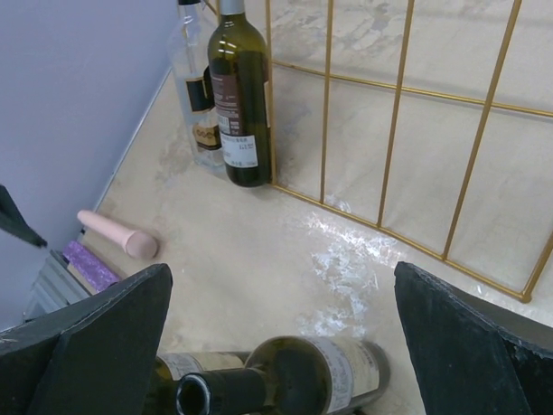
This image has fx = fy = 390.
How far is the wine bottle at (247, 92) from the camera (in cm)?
49.5
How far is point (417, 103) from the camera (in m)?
0.515
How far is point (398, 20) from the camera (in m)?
0.562
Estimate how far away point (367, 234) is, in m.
0.502
